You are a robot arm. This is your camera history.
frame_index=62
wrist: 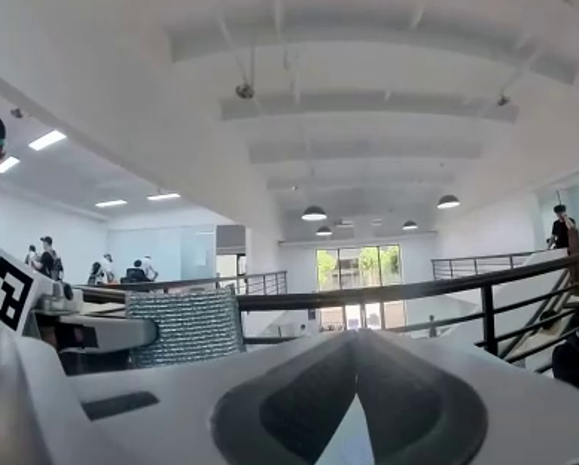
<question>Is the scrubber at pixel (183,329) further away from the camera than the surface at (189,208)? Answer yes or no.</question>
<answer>no</answer>
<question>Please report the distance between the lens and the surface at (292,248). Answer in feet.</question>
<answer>about 25.1 feet</answer>
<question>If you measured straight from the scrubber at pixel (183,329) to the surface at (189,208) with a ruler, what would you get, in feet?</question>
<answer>about 22.0 feet</answer>
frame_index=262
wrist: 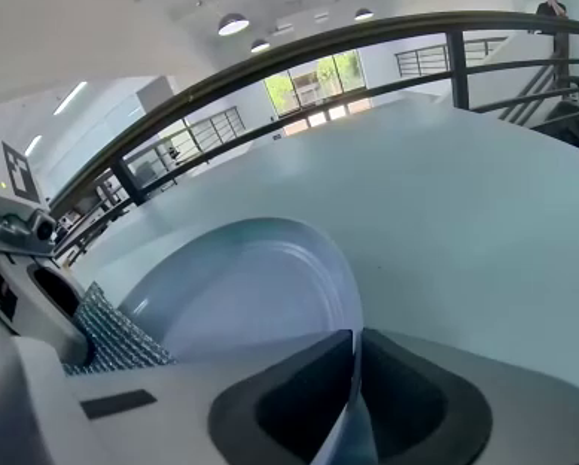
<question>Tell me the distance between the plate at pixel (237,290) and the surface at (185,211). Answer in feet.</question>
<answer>about 1.3 feet</answer>
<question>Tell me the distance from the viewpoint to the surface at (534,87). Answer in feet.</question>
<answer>about 4.3 feet</answer>
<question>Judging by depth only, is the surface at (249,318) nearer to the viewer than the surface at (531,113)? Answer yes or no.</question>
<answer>yes</answer>
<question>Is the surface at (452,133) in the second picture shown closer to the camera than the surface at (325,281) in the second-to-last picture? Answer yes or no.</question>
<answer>yes</answer>
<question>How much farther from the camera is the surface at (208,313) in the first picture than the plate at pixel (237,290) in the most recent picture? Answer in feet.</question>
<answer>0.2 feet</answer>
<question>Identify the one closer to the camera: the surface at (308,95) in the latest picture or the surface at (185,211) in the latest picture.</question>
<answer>the surface at (185,211) in the latest picture</answer>
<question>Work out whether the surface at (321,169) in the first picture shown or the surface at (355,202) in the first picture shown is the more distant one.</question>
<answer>the surface at (355,202) in the first picture shown</answer>
